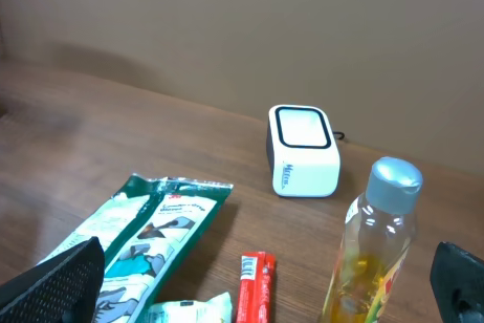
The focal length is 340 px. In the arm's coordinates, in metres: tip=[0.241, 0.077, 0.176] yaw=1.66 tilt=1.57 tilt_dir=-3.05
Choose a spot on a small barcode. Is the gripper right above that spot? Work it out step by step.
Small barcode: at (248, 261)
Going straight down, the gripper lands: below the image
Error right in the image ≈ 0.002 m
Error up in the image ≈ 0.176 m
Image right, in the arm's axes = (cos(yaw), sin(yaw)) = (cos(1.66), sin(1.66)) = (-0.089, 0.996)
Image up, in the arm's axes = (-sin(yaw), cos(yaw)) = (-0.996, -0.089)
Move = error right × image right + error up × image up = 0.002 × (-0.089, 0.996) + 0.176 × (-0.996, -0.089) = (-0.175, -0.014) m
New position = tip + move = (0.241, 0.077) + (-0.175, -0.014) = (0.066, 0.063) m
Distance to move = √((-0.175)² + (-0.014)²) = 0.176 m
Lined up (within 0.02 m)? 0.176 ≥ 0.02, so no
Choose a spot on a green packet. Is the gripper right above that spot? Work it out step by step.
Green packet: at (149, 223)
Going straight down, the gripper lands: below the image
Error right in the image ≈ -0.102 m
Error up in the image ≈ 0.201 m
Image right, in the arm's axes = (cos(yaw), sin(yaw)) = (cos(1.66), sin(1.66)) = (-0.089, 0.996)
Image up, in the arm's axes = (-sin(yaw), cos(yaw)) = (-0.996, -0.089)
Move = error right × image right + error up × image up = -0.102 × (-0.089, 0.996) + 0.201 × (-0.996, -0.089) = (-0.191, -0.119) m
New position = tip + move = (0.241, 0.077) + (-0.191, -0.119) = (0.050, -0.042) m
Distance to move = √((-0.191)² + (-0.119)²) = 0.225 m
Lined up (within 0.02 m)? 0.225 ≥ 0.02, so no
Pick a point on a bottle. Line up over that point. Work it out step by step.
Bottle: at (379, 233)
Going straight down, the gripper lands: below the image
Error right in the image ≈ 0.076 m
Error up in the image ≈ 0.093 m
Image right, in the arm's axes = (cos(yaw), sin(yaw)) = (cos(1.66), sin(1.66)) = (-0.089, 0.996)
Image up, in the arm's axes = (-sin(yaw), cos(yaw)) = (-0.996, -0.089)
Move = error right × image right + error up × image up = 0.076 × (-0.089, 0.996) + 0.093 × (-0.996, -0.089) = (-0.099, 0.067) m
New position = tip + move = (0.241, 0.077) + (-0.099, 0.067) = (0.142, 0.144) m
Distance to move = √((-0.099)² + 0.067²) = 0.120 m
Already lined up (within 0.02 m)? 0.120 ≥ 0.02, so no
